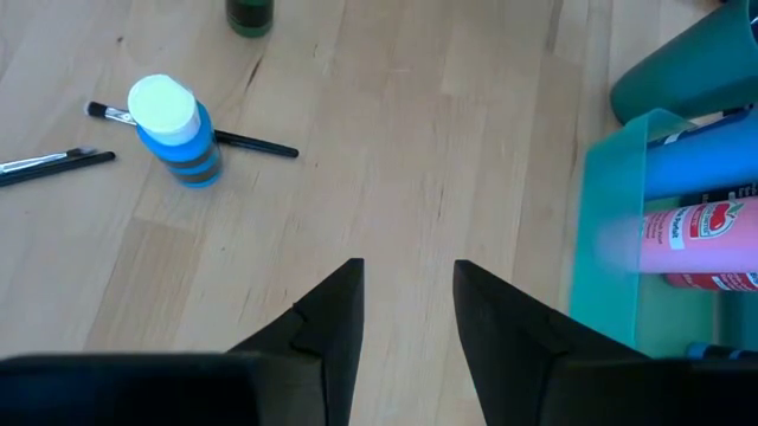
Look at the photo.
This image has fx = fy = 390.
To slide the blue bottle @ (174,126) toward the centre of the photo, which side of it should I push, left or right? left
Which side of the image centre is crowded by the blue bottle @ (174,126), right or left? left
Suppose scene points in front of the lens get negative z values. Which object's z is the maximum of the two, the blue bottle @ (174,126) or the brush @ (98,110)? the blue bottle
